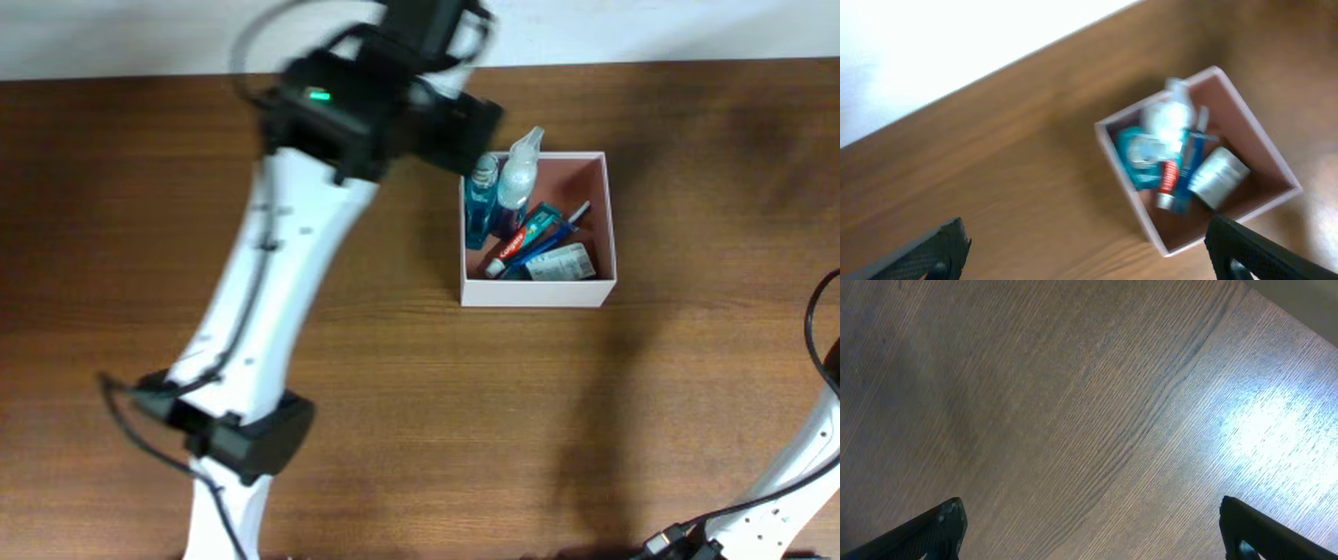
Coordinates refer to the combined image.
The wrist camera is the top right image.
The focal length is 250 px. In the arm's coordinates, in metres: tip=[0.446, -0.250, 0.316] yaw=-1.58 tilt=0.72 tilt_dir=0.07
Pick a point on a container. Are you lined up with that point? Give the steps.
Container: at (1264, 158)
Going straight down, the gripper lands at: (1101, 212)
Error right in the image: about 0.227 m
Error up in the image: about 0.075 m
Image right, in the arm's axes = (cos(yaw), sin(yaw)) = (cos(-1.58), sin(-1.58)) = (-0.009, -1.000)
Image up, in the arm's axes = (-sin(yaw), cos(yaw)) = (1.000, -0.009)
Move = error right * image right + error up * image up = 0.227 * (-0.009, -1.000) + 0.075 * (1.000, -0.009) = (0.073, -0.228) m
New position = tip + move = (0.446, -0.250) + (0.073, -0.228) = (0.519, -0.478) m
Length of the move = sqrt(0.073^2 + (-0.228)^2) = 0.239 m
Lined up (within 0.02 m)? 0.239 >= 0.02, so no
